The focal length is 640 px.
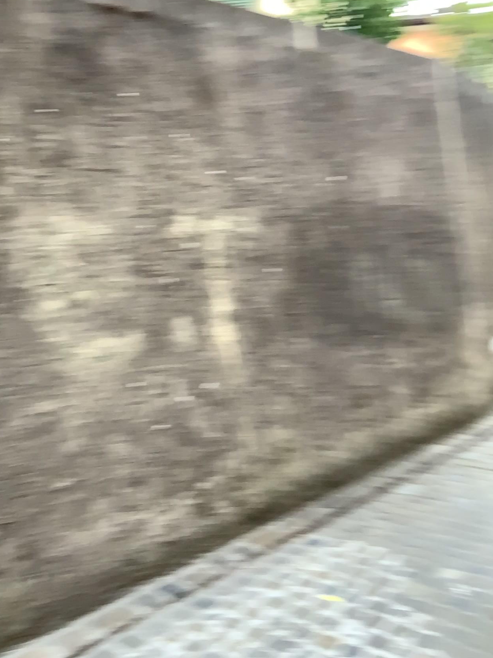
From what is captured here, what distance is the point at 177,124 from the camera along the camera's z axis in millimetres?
2961

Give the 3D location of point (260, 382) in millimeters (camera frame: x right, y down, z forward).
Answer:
(74, 275, 3309)

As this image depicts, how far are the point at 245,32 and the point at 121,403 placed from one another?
6.63 ft

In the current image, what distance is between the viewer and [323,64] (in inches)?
150

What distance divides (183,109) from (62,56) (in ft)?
2.14

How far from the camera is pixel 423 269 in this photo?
467 cm

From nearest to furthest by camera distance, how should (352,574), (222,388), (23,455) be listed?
1. (23,455)
2. (352,574)
3. (222,388)

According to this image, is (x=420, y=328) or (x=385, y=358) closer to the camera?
(x=385, y=358)

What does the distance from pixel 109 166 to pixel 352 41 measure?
2219 mm

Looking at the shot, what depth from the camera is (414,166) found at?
4608 millimetres

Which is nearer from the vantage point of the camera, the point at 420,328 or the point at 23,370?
the point at 23,370

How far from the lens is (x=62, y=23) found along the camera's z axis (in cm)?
251

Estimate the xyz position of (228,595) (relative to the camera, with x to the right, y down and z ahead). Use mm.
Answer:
(-75, 1091, 2629)

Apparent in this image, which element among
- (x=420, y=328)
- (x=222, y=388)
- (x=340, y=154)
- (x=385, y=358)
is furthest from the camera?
(x=420, y=328)

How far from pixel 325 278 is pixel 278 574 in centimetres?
171

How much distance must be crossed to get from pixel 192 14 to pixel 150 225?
107 centimetres

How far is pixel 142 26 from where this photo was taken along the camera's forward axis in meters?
2.81

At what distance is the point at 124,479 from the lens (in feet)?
8.75

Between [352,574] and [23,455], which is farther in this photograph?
[352,574]

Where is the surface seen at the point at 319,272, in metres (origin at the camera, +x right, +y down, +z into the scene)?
(0.43, -0.33, 3.73)

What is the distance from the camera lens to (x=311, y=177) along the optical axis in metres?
3.70

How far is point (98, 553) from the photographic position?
255 cm

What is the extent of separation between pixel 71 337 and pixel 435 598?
5.84 feet
